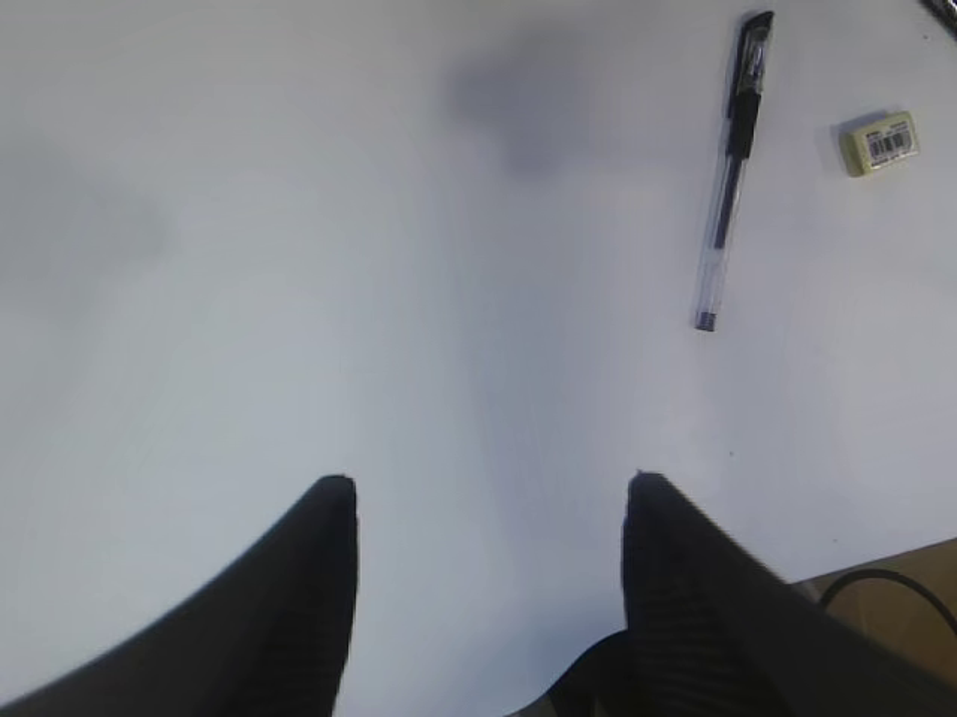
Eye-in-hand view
Operator: Would pushing the pen at [731, 172] to the left, as seen from the camera, move it toward the eraser at [878, 142]? Answer in JSON.
Robot: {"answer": "no"}
Operator: If you average the pixel positions of the pen at [731, 172] and the eraser at [878, 142], is the result to the left or right of the pen at [731, 172]? Answer in JSON.
Robot: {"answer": "right"}
